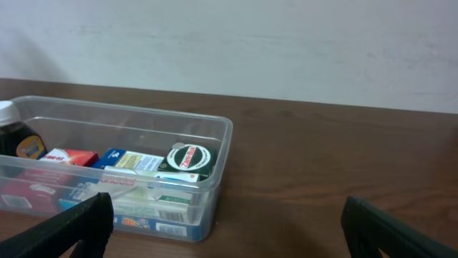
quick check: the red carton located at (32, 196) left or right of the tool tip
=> left
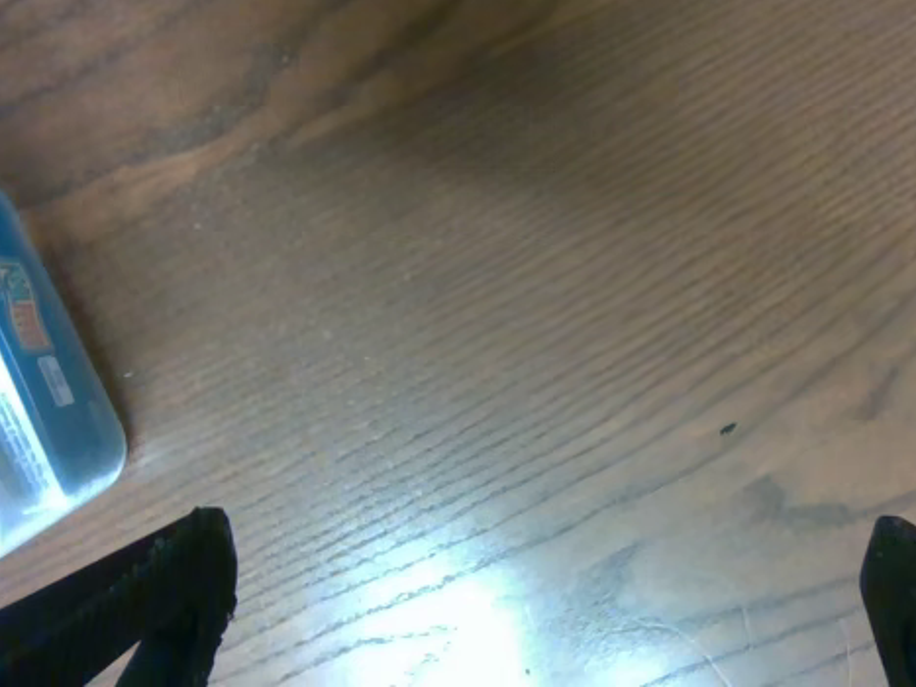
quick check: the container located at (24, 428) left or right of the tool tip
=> left
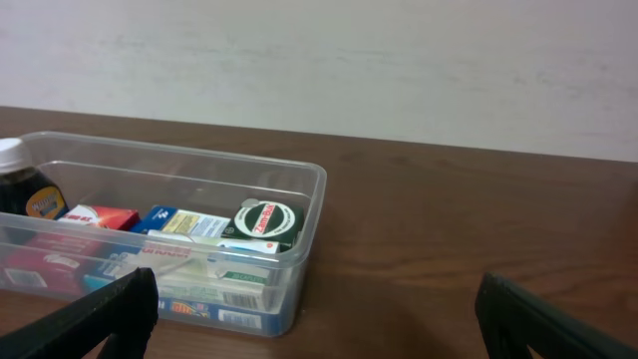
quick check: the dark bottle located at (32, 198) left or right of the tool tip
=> left
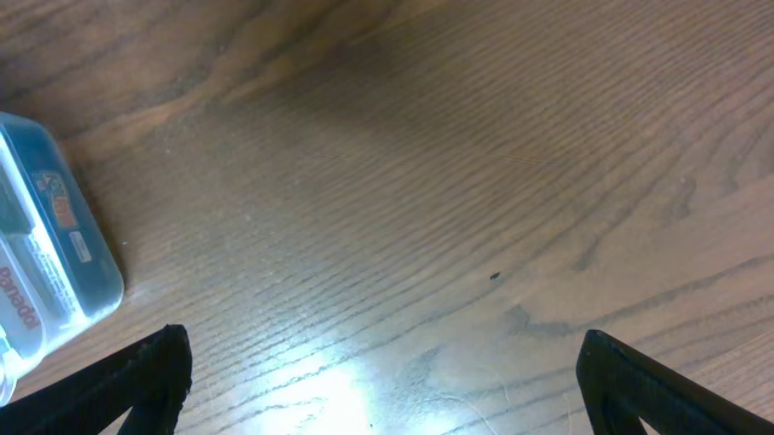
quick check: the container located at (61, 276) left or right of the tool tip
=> left
